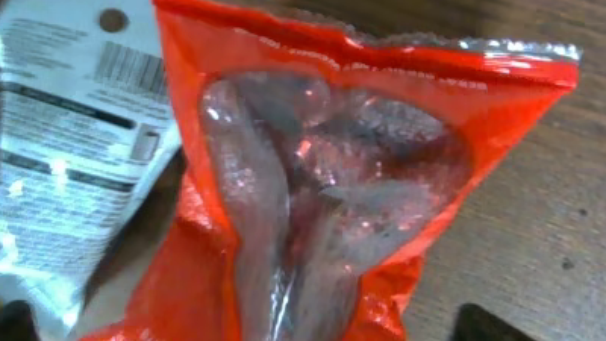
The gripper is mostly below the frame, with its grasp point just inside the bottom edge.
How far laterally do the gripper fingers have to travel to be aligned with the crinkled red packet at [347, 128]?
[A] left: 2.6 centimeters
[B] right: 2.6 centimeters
B
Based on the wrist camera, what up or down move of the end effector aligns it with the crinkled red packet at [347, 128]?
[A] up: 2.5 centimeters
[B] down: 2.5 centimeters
A
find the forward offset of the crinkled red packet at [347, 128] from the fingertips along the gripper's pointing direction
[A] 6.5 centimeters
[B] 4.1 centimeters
B
